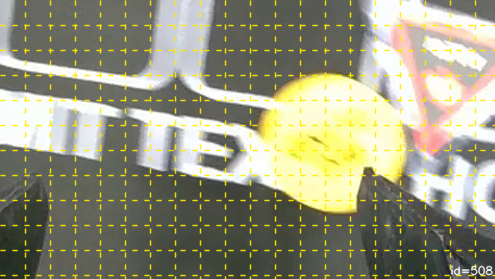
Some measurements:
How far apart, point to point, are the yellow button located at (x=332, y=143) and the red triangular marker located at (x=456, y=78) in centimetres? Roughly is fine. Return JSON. {"value_cm": 5}
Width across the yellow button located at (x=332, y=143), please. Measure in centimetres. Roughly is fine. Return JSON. {"value_cm": 5}
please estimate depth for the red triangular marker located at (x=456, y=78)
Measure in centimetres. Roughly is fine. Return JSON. {"value_cm": 23}
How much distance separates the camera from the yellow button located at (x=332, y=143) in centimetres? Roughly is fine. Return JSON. {"value_cm": 23}
